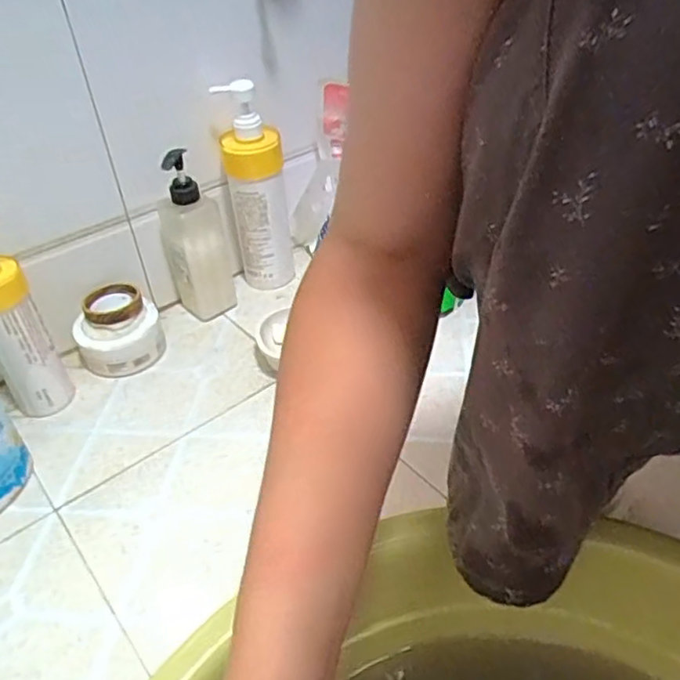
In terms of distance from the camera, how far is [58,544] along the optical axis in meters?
0.599

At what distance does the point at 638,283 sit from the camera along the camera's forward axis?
21.1 centimetres

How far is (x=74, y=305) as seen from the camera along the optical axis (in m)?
0.806

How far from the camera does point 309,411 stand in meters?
0.287

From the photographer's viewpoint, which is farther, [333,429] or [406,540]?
[406,540]

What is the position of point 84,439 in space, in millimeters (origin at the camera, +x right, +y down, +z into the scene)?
(-286, 112, 701)

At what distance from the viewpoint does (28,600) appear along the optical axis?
560mm

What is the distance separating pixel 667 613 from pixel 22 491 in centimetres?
59.1

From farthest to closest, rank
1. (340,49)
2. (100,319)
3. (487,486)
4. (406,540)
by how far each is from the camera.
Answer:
(340,49) → (100,319) → (406,540) → (487,486)

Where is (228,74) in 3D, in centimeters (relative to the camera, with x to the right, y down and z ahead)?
(-21.4, -51.0, 120.4)

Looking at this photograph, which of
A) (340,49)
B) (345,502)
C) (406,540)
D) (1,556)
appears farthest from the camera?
(340,49)

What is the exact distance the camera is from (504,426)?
0.261 m

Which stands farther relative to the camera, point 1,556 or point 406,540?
point 1,556

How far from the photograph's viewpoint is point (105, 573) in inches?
22.82

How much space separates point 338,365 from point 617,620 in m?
0.270

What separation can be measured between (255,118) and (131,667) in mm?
644

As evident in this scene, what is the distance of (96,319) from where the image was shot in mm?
767

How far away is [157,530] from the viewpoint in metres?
0.616

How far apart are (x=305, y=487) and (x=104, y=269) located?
634 millimetres

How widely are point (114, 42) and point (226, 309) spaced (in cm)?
40.1

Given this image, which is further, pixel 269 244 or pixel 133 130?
pixel 133 130

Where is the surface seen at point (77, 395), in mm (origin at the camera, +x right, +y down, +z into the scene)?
(-322, 68, 772)

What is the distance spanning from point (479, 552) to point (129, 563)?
1.301 feet
